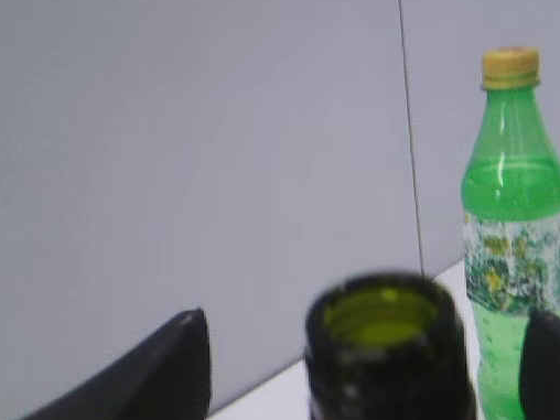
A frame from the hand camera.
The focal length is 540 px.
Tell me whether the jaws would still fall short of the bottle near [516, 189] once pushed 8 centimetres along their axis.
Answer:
yep
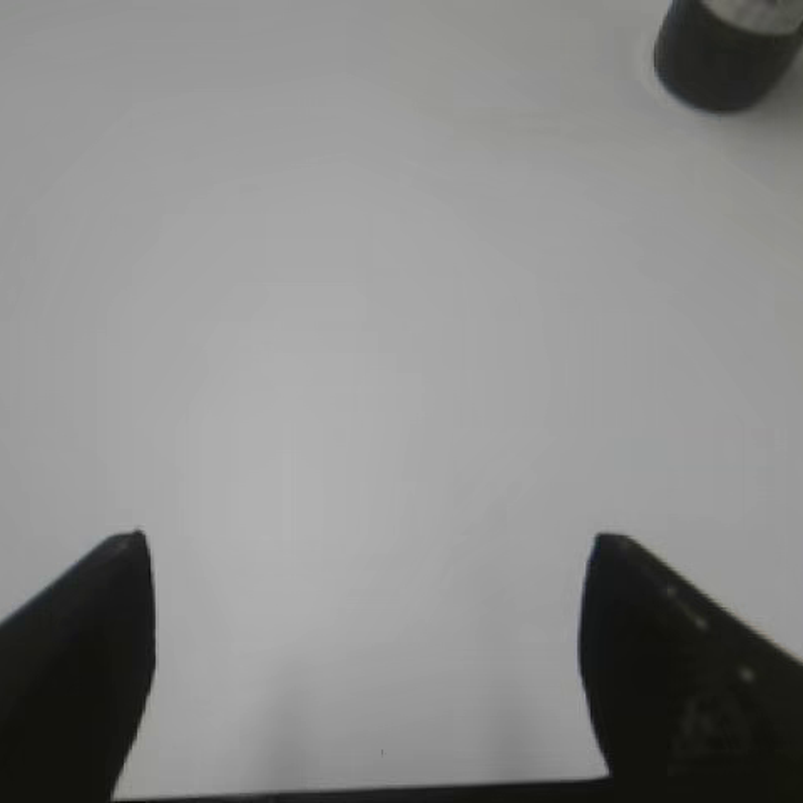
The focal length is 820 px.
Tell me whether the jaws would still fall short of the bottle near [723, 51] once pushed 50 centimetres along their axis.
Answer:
nope
